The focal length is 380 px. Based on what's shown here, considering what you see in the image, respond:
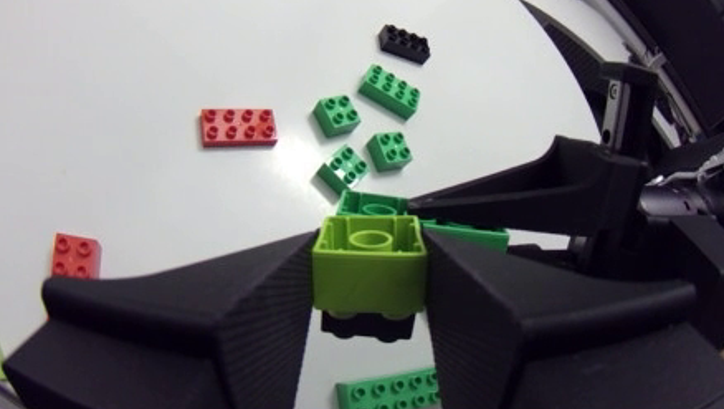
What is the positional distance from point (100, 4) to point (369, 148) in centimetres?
31.6

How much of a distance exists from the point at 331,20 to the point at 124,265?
34.7 cm

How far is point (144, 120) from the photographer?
261mm

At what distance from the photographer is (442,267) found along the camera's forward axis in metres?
0.086

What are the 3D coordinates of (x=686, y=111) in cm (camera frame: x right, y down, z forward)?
(190.2, -43.5, 153.2)

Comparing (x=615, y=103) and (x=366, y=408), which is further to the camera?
(x=366, y=408)

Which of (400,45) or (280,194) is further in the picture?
(400,45)

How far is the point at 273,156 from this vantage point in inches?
12.10

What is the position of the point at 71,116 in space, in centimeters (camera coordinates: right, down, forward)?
(-23.3, -5.8, 22.9)

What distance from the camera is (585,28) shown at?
99.8 cm

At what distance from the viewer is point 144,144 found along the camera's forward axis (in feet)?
0.839

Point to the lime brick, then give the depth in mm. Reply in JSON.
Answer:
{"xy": [371, 250], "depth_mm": 107}

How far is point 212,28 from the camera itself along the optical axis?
0.324 m

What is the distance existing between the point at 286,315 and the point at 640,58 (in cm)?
194.0

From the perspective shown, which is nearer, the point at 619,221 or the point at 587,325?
the point at 587,325

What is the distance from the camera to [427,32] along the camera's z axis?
49.2 centimetres

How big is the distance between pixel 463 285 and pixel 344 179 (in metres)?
0.242

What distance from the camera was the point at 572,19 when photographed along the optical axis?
0.962 m
